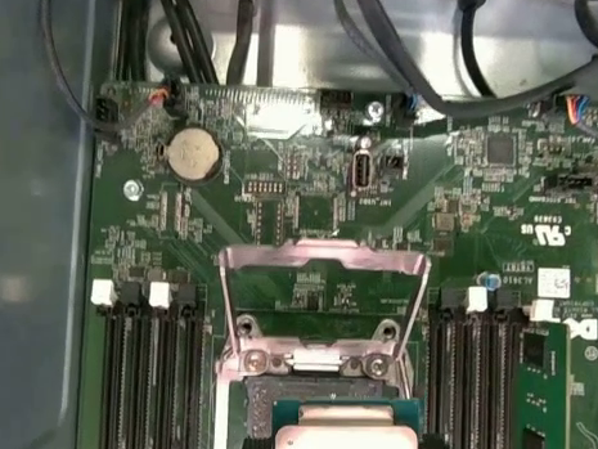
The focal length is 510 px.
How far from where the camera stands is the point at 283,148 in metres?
0.206

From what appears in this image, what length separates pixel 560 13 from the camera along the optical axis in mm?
227

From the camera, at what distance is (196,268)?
20.0 centimetres

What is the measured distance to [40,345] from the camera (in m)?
0.171

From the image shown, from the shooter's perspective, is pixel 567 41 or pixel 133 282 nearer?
pixel 133 282

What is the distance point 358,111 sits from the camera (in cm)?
20.8

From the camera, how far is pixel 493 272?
7.88 inches

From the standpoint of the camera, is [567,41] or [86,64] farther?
[567,41]

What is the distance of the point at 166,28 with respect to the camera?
22.6 centimetres

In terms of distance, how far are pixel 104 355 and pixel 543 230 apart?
179 millimetres

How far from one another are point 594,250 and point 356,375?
10.9 centimetres

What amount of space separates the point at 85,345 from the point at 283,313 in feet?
0.252

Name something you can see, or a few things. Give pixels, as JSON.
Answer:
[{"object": "cpu cover", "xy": [326, 251]}]

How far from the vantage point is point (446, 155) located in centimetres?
20.5

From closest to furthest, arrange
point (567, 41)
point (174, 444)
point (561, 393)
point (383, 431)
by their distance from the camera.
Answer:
point (383, 431) → point (561, 393) → point (174, 444) → point (567, 41)

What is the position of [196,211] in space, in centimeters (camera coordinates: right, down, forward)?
(-4.0, -0.5, 20.3)

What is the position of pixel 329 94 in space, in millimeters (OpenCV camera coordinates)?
(12, -52, 206)

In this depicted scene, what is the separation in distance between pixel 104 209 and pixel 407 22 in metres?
0.151
